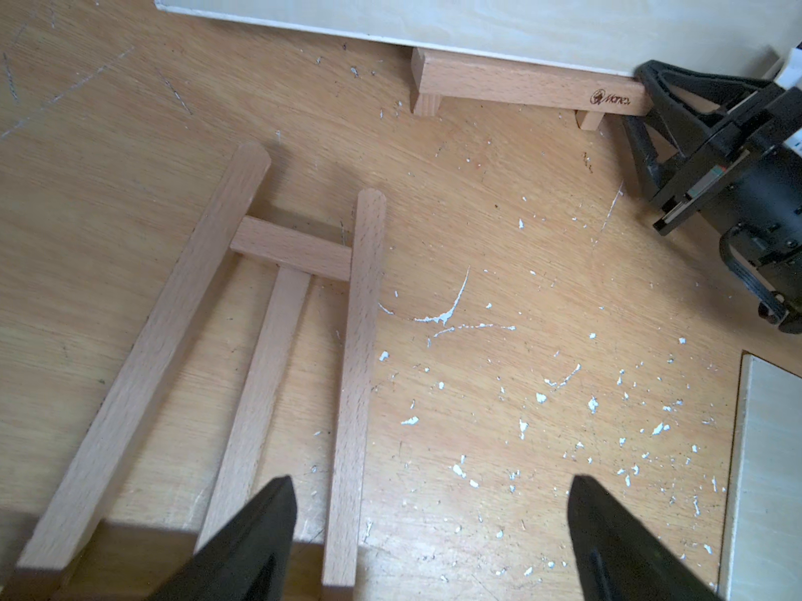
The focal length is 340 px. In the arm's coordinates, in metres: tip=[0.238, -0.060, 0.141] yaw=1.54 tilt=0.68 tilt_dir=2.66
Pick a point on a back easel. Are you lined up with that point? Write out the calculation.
Back easel: pixel (304, 255)
Going straight down, the gripper lands at: (362, 421)
Error right in the image ≈ -0.036 m
Error up in the image ≈ 0.089 m
Image right, in the arm's axes = (cos(yaw), sin(yaw)) = (cos(1.54), sin(1.54)) = (0.031, 1.000)
Image up, in the arm's axes = (-sin(yaw), cos(yaw)) = (-1.000, 0.031)
Move = error right * image right + error up * image up = -0.036 * (0.031, 1.000) + 0.089 * (-1.000, 0.031) = (-0.090, -0.033) m
Goal = tip + move = (0.238, -0.060) + (-0.090, -0.033) = (0.148, -0.093) m
Distance to move = sqrt((-0.090)^2 + (-0.033)^2) = 0.096 m
Lined up (within 0.02 m)? 0.096 >= 0.02, so no
